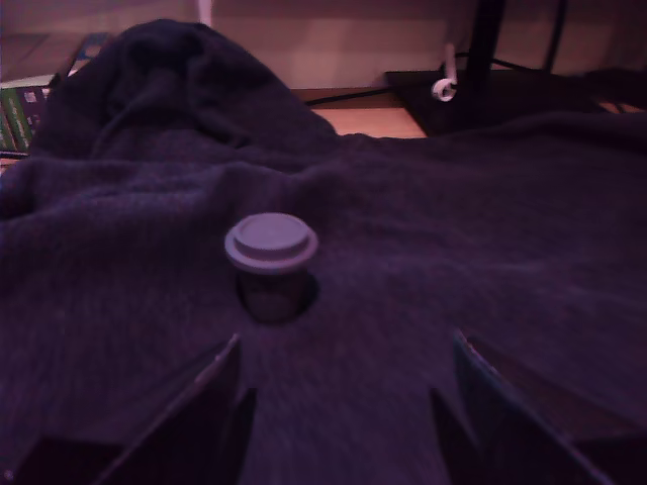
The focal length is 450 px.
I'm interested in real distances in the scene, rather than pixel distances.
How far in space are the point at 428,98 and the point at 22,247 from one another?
35.7 centimetres

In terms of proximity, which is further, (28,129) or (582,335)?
(28,129)

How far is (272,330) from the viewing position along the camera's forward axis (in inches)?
7.32

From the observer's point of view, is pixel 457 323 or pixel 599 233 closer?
pixel 457 323

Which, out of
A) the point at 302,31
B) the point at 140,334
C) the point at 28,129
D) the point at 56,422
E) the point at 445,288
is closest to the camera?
the point at 56,422

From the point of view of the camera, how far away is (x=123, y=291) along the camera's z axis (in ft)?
0.600

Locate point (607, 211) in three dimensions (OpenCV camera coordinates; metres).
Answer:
(0.162, -0.020, 0.264)

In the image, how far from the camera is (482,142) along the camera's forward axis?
1.064 feet

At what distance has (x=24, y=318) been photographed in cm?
16.4

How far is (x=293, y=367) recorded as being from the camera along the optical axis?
17.1 centimetres

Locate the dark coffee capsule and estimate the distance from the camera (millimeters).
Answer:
(270,265), 169 millimeters

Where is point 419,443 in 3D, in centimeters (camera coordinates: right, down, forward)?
(3.0, 6.4, 14.9)

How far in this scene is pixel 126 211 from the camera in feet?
0.630

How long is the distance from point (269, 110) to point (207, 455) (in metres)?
0.257

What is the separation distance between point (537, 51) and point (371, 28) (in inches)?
7.61

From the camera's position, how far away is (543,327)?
18.9 centimetres

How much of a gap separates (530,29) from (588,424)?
1.701 ft

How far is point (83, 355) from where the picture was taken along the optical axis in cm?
16.1
